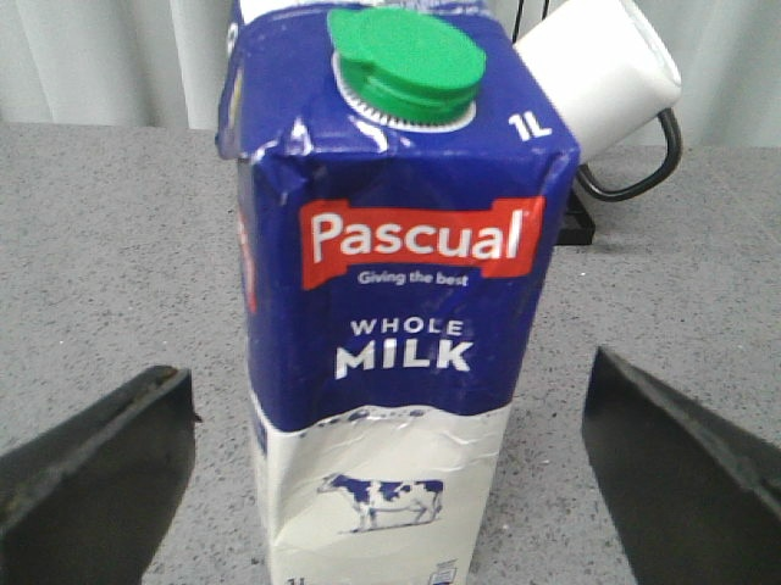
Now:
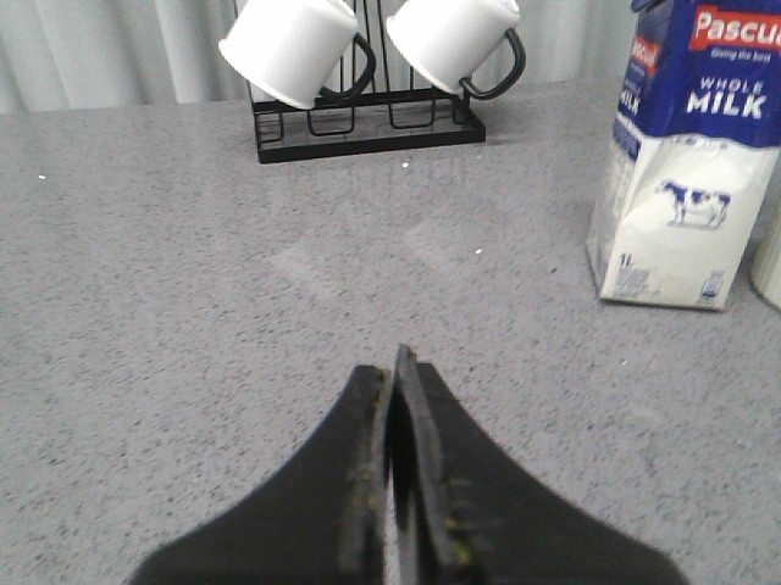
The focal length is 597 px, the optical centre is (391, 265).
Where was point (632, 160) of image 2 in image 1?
moved
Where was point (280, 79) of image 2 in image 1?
hidden
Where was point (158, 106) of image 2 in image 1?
[163, 131]
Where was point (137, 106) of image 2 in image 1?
[136, 128]
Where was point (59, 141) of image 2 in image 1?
[22, 177]
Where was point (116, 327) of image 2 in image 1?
out of view
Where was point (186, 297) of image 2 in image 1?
hidden
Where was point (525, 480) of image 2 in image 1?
on the gripper
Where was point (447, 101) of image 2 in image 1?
hidden
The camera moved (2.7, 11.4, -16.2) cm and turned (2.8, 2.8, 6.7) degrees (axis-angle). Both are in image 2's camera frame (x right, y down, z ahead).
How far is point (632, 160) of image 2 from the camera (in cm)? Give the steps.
Same point in image 1: it moved, so can't triangulate
Depth by eye ≈ 33.1 cm
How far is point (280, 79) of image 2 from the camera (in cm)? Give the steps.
Same point in image 1: hidden, so can't triangulate
Depth by eye ≈ 49.0 cm
